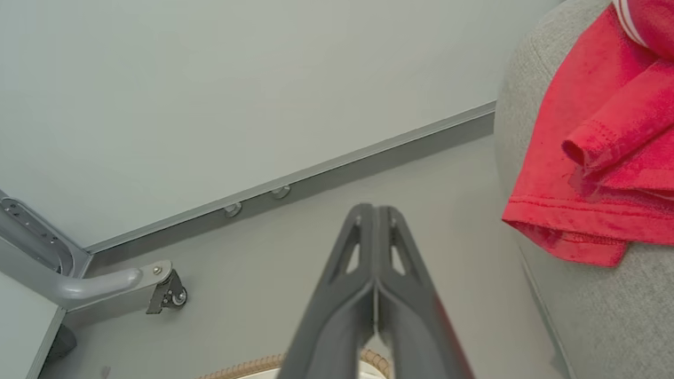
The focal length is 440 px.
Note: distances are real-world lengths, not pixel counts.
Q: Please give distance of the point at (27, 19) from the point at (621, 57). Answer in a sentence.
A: distance from the point at (27, 19) to the point at (621, 57) is roughly 679 mm
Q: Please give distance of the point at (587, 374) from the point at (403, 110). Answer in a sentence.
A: distance from the point at (587, 374) to the point at (403, 110) is roughly 497 mm
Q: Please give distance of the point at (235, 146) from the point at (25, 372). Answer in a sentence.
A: distance from the point at (235, 146) to the point at (25, 372) is roughly 470 mm
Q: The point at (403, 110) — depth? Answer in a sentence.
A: The distance between the camera and the point at (403, 110) comes out to 700 mm.
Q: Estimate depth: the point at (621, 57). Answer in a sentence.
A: The image puts the point at (621, 57) at a depth of 237 mm.
